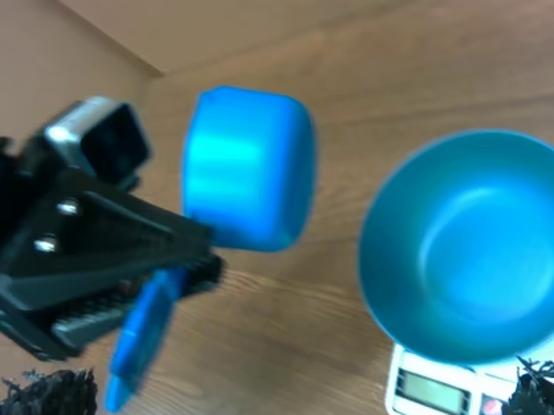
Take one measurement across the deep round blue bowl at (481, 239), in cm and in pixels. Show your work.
Real size ≈ 16.4 cm
Opposite edges: (419, 354), (540, 141)
Size in the image = √((540 − 419)² + (354 − 141)²) = 245 px
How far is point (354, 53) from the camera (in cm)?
56.3
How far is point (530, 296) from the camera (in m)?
0.32
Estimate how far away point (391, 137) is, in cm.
48.6
